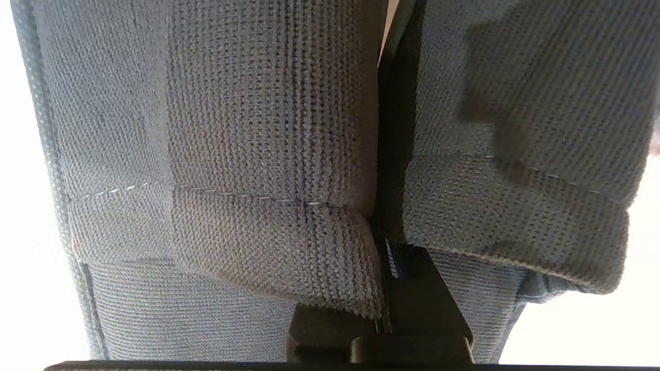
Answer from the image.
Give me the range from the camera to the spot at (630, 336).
The depth is 30 centimeters.

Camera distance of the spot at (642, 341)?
The spot at (642, 341) sits about 30 centimeters away.

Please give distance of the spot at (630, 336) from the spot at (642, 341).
The distance is about 1 centimeter.

